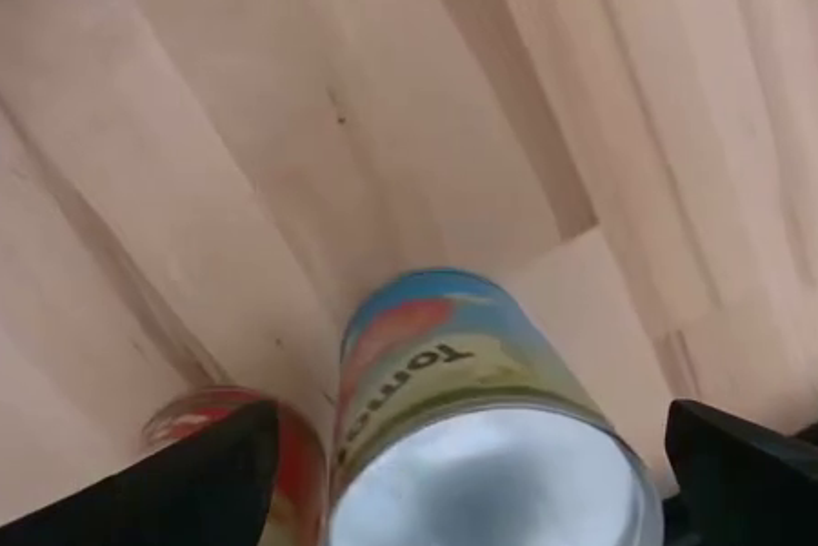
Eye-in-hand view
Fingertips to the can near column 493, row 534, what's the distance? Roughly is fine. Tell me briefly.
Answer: Straight-line range from the fingertips to the can near column 493, row 534: 3 cm.
